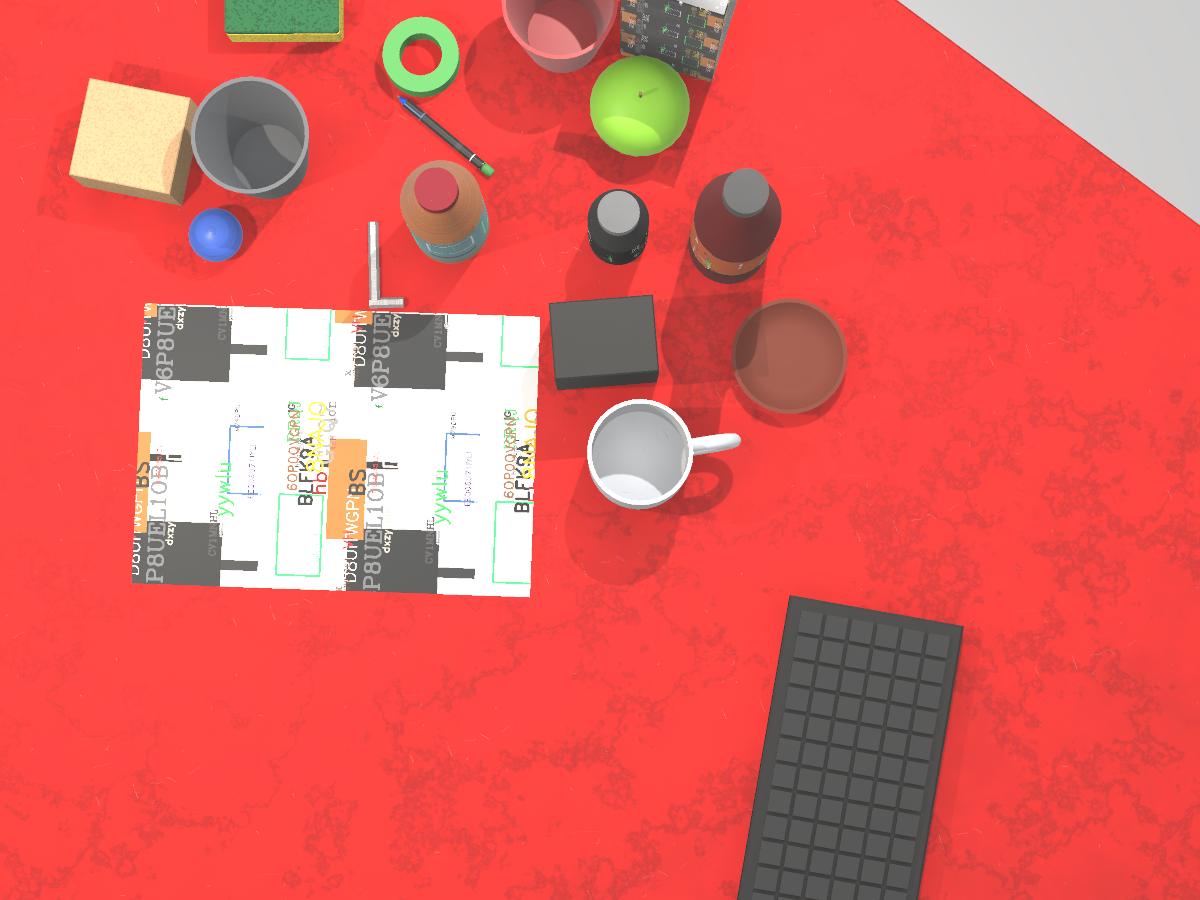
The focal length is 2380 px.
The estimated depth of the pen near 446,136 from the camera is one hundred seventy-nine centimetres.
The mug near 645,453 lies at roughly one hundred seventy-eight centimetres from the camera.
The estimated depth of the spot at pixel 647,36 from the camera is one hundred seventy-two centimetres.
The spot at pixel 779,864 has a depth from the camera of one hundred seventy-four centimetres.
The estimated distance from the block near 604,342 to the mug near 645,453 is eleven centimetres.
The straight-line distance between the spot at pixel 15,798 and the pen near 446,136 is fifty-nine centimetres.
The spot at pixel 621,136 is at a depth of one hundred seventy-four centimetres.
